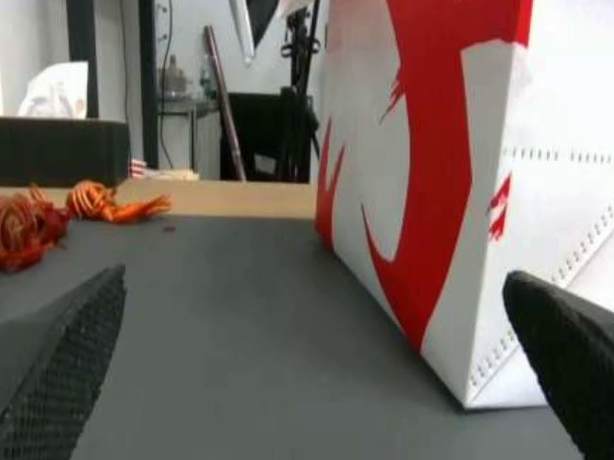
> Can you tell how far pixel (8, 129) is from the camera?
Roughly 655 mm.
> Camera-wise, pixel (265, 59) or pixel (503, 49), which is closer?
I'd say pixel (503, 49).
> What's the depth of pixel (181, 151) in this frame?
The depth is 1860 mm.
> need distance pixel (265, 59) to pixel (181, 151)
Just about 1072 mm.
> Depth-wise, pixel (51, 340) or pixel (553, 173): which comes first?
That would be pixel (51, 340).
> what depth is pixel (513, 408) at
Depth: 232 mm.
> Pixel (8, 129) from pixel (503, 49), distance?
My estimate is 699 mm.
